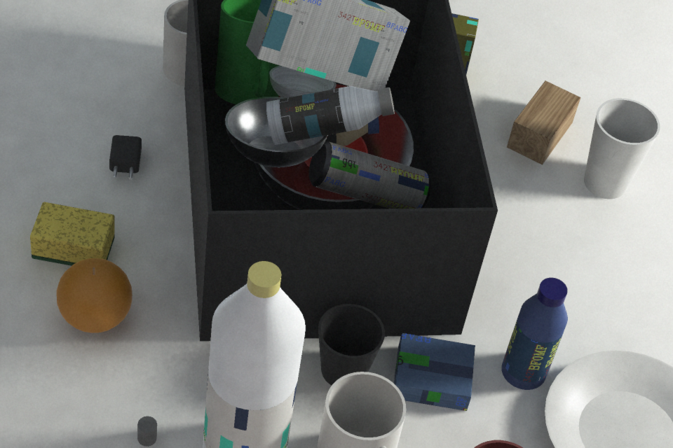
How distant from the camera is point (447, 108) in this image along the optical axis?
1730mm

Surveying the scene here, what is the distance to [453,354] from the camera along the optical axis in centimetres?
164.1

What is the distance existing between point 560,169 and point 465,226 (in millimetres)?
379

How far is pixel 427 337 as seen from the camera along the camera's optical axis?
1652mm

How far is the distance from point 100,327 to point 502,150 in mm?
589

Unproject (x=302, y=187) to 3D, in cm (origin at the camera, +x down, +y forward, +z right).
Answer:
(-4.4, 180.5, -4.2)

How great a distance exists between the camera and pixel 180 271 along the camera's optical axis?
171.0 centimetres

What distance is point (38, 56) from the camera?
1912 mm

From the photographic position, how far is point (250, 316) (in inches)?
52.75

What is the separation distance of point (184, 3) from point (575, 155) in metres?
0.538

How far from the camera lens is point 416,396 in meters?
1.618

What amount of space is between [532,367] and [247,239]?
354 millimetres

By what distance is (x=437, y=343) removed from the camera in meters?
1.648

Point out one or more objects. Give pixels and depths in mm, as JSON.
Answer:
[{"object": "bottle", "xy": [536, 336], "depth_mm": 1580}, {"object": "box", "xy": [434, 371], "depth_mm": 1623}]

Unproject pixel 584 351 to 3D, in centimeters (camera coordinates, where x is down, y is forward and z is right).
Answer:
(14.7, 169.8, 28.6)

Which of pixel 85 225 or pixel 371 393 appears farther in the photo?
pixel 85 225

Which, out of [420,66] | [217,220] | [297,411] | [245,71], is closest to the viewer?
[217,220]

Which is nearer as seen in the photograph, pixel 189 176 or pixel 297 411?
pixel 297 411
